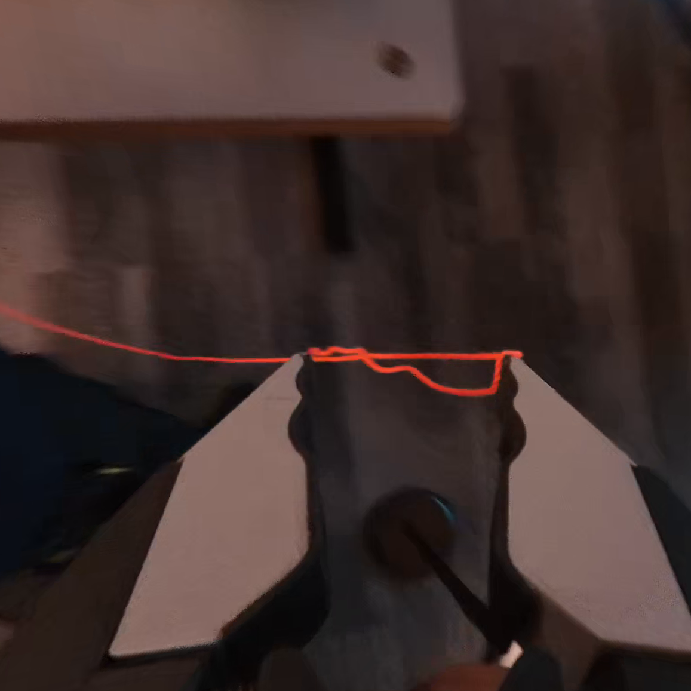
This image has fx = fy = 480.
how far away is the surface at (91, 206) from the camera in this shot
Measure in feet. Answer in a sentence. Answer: Its depth is about 4.3 ft.
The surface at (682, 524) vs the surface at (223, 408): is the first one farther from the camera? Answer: nope
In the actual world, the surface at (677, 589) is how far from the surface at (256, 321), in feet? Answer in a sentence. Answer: I get 4.2 ft.
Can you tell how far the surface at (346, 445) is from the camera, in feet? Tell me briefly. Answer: Estimated at 4.1 ft.
